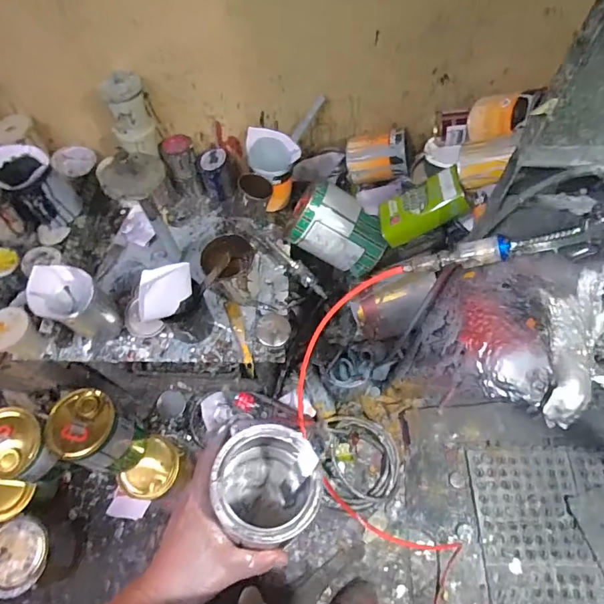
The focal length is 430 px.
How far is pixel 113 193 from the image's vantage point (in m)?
0.810

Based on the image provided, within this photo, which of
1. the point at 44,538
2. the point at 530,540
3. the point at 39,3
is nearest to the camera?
the point at 39,3

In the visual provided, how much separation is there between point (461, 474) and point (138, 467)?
0.997 m

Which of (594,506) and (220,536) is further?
(594,506)

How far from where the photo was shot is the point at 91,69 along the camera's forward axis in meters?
1.057

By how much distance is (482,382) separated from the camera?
23.28 inches

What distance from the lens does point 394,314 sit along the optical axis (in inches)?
40.17

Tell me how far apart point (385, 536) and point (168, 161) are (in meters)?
1.228

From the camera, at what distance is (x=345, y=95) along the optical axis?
985 mm

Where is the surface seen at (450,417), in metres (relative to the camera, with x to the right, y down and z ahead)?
(0.498, 0.386, 1.445)

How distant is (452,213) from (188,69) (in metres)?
0.656

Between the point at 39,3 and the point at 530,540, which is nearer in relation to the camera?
the point at 39,3

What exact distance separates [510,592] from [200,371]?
3.654 feet

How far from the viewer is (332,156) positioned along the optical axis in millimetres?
1185

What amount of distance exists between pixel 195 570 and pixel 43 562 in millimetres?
975

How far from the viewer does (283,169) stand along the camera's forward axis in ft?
3.361

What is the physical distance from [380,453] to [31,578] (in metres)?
1.014

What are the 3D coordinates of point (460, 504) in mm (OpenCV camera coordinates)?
(498, 634, 1354)

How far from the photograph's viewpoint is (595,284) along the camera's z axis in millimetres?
652

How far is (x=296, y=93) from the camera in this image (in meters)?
0.995

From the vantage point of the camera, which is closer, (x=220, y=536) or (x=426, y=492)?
(x=220, y=536)

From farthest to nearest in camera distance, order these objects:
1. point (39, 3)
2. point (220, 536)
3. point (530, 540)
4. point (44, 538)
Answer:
point (530, 540), point (44, 538), point (39, 3), point (220, 536)

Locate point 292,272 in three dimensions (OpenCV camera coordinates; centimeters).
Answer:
(-2.2, -7.1, 104.9)
